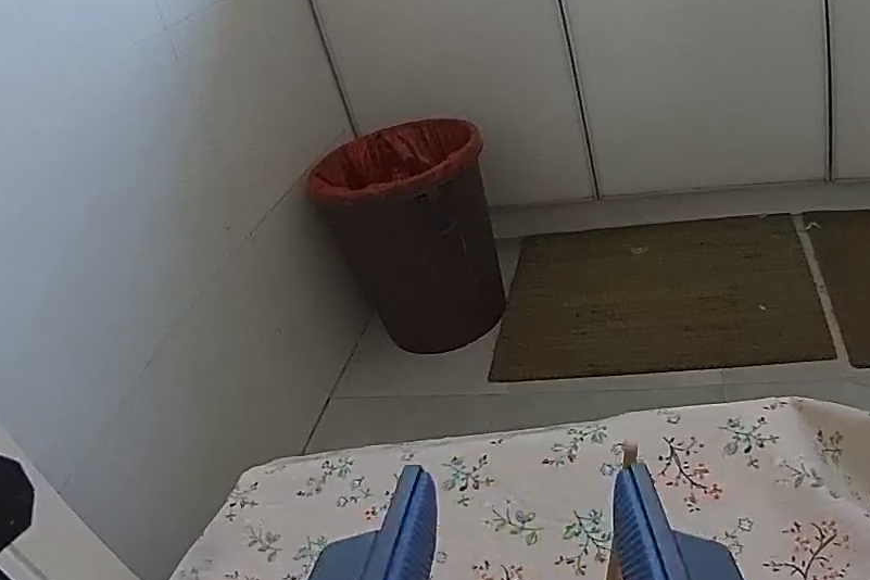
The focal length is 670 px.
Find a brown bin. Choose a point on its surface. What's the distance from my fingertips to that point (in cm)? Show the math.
Where the fingertips would meet: at (529, 507), depth ≈ 12.9 cm
Brown bin: at (400, 194), depth ≈ 85.0 cm
Ahead = object depth - fingertip depth = 85.0 - 12.9 = 72.1 cm
Right of the fingertips ≈ -16.1 cm
Down from the fingertips ≈ -20.2 cm
Total distance = √(ahead² + right² + down²) = √(72.1² + (-16.1)² + (-20.2)²) = 76.6 cm
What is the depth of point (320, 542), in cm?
46.1
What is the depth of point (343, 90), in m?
1.073
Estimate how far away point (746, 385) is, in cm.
84.9
